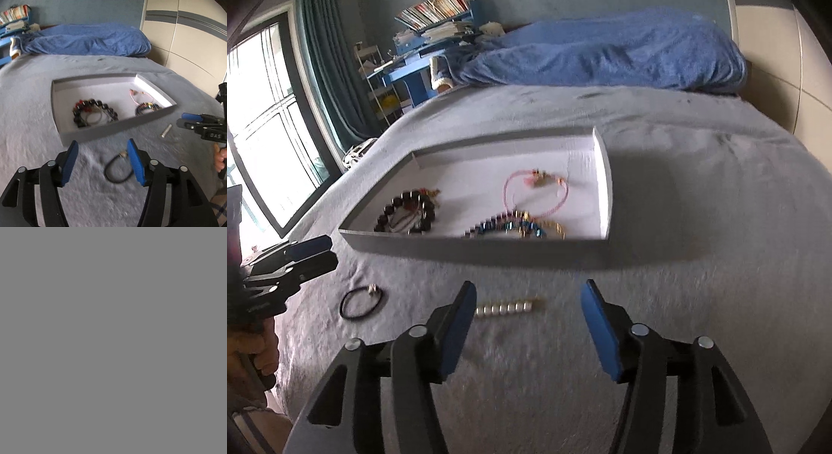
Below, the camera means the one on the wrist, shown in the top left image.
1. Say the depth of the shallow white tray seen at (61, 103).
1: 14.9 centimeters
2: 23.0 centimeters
2
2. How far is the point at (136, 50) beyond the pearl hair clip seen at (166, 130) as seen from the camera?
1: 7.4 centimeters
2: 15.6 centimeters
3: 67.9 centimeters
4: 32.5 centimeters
3
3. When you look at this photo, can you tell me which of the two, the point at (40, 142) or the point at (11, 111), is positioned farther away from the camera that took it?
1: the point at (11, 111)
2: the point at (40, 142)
1
